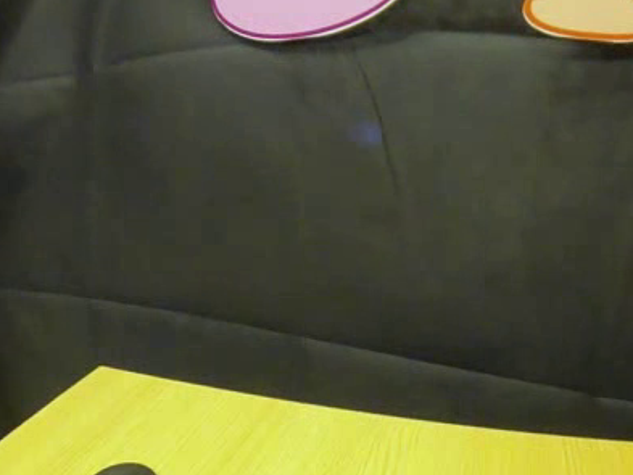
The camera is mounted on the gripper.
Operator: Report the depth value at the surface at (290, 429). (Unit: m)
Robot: ~0.319 m
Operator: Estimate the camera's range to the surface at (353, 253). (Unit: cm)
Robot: ~46.9 cm
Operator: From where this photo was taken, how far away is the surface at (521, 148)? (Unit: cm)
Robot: ~38.6 cm
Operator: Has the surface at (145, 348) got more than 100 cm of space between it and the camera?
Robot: No
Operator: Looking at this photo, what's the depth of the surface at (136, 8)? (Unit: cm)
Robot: ~56.8 cm
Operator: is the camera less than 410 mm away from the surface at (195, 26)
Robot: No
